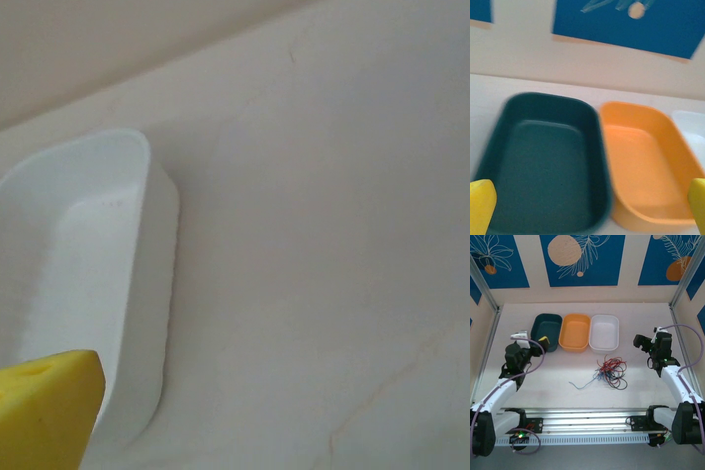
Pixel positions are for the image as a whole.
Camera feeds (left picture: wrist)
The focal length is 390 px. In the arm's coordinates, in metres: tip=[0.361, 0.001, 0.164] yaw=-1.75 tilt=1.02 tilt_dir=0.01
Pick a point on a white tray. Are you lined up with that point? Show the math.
White tray: pixel (64, 263)
Where the gripper would land if it went straight down: (372, 421)
Error right in the picture ≈ -0.262 m
Error up in the picture ≈ 0.131 m
Picture right, in the arm's axes = (cos(yaw), sin(yaw)) = (cos(-1.75), sin(-1.75)) = (-0.178, -0.984)
Picture up, in the arm's axes = (-sin(yaw), cos(yaw)) = (0.984, -0.178)
Move = error right × picture right + error up × picture up = -0.262 × (-0.178, -0.984) + 0.131 × (0.984, -0.178) = (0.176, 0.234) m
Target = tip + move = (0.361, 0.001) + (0.176, 0.234) = (0.537, 0.235) m
Length of the move = √(0.176² + 0.234²) = 0.293 m
Lined up (within 0.02 m)? 0.293 ≥ 0.02, so no
